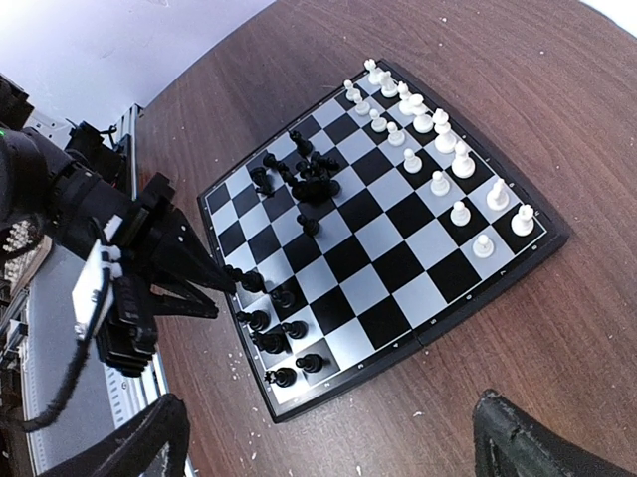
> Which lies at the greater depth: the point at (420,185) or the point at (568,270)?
The point at (420,185) is further away.
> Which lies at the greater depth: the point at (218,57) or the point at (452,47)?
The point at (218,57) is further away.
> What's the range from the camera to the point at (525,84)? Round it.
0.28 m from the camera.
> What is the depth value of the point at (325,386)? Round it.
The depth is 0.25 m.
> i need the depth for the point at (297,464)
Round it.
The camera is 0.25 m from the point at (297,464).
